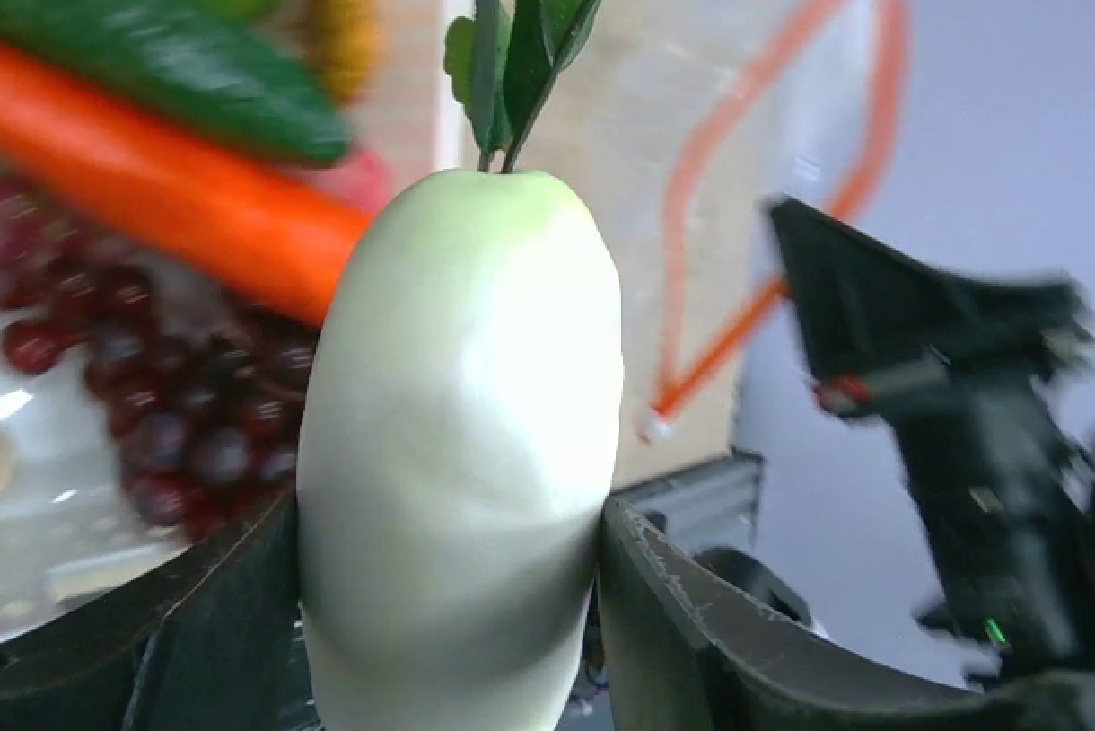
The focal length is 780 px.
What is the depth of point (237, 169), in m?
0.23
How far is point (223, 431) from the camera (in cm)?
26.2
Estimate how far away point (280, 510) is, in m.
0.13
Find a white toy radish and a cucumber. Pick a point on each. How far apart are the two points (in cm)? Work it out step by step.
White toy radish: pixel (465, 378), depth ≈ 11.6 cm
Cucumber: pixel (85, 6), depth ≈ 19.8 cm
Offset in the image plane ≈ 14.0 cm
Depth offset = 19.8 - 11.6 = 8.2 cm
Distance = √(offset in the image plane² + depth offset²) = √(14.0² + 8.2²) = 16.2 cm
